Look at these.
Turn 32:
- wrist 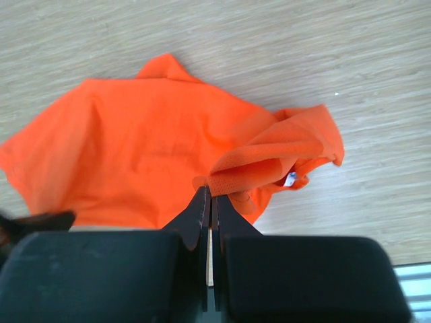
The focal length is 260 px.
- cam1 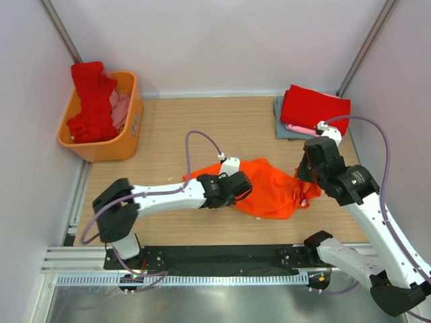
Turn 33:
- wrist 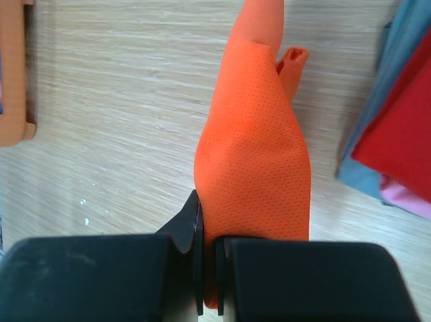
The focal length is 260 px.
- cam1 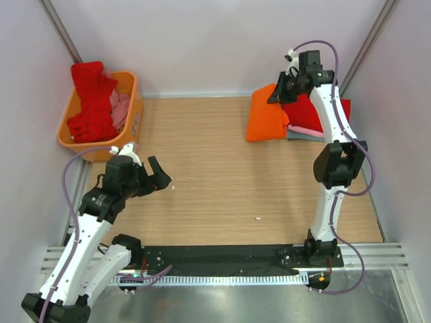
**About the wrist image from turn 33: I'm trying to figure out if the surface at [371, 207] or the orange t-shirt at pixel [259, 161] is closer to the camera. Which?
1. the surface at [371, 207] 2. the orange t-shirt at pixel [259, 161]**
2

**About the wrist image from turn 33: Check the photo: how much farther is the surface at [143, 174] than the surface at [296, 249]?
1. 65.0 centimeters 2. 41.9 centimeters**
2

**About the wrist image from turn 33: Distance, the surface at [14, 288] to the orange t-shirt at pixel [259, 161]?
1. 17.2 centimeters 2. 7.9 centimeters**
2

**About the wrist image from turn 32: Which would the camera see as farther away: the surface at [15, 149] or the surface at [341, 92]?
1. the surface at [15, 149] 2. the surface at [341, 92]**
1

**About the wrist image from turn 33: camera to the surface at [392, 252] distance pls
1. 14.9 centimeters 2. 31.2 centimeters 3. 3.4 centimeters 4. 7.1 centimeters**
3

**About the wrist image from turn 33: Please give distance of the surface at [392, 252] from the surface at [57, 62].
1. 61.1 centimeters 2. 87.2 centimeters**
1

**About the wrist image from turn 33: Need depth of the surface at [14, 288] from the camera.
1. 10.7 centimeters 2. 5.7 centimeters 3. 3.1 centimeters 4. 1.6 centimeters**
3

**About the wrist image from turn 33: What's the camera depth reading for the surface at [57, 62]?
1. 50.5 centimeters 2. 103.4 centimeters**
1

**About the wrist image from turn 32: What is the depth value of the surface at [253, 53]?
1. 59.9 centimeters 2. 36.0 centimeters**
2

